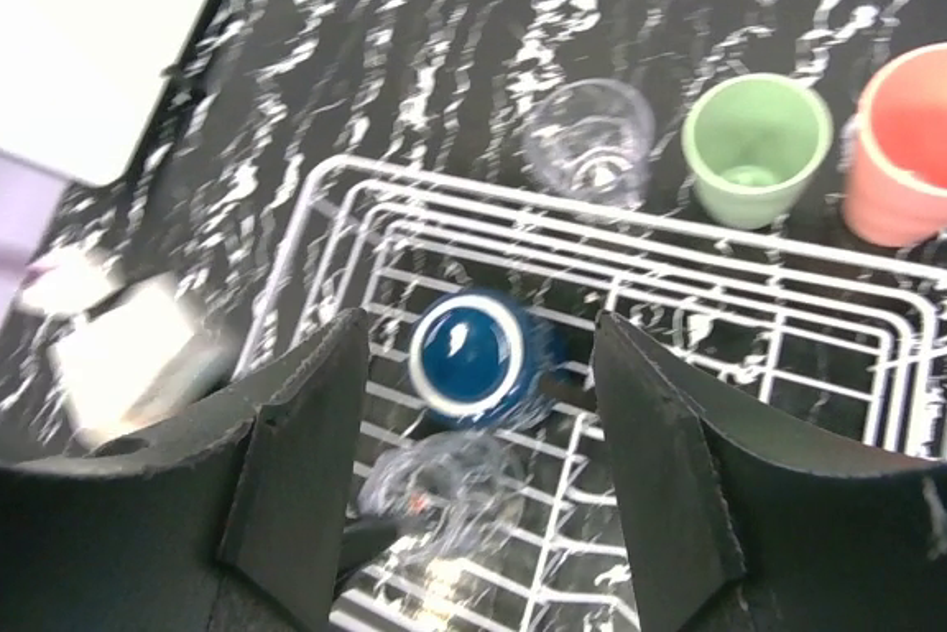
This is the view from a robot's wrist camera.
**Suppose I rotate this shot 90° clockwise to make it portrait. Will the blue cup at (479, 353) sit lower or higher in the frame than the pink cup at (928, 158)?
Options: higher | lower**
higher

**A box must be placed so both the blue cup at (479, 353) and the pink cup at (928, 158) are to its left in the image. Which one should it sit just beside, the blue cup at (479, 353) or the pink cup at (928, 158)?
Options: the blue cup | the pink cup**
the pink cup

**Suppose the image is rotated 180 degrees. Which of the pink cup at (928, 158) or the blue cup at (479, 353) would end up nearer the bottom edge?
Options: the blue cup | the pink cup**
the pink cup

